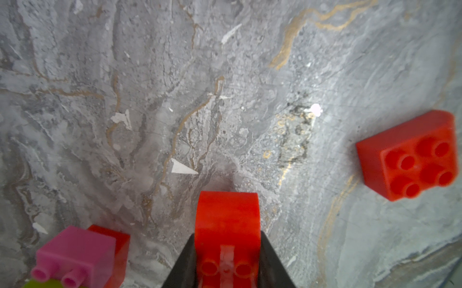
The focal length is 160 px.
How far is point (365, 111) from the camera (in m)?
0.097
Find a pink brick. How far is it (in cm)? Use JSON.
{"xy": [76, 258], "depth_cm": 8.9}
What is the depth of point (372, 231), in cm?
11.8
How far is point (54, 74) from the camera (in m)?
0.098
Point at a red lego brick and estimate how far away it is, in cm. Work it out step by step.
Pixel: (227, 235)
Opposite edges: (194, 239), (260, 239)
Size in the image = 260 - 194 = 66 px
True size ≈ 3.2 cm
Distance = focal length × true size / size in the image = 160 × 3.2 / 66 = 7.8 cm
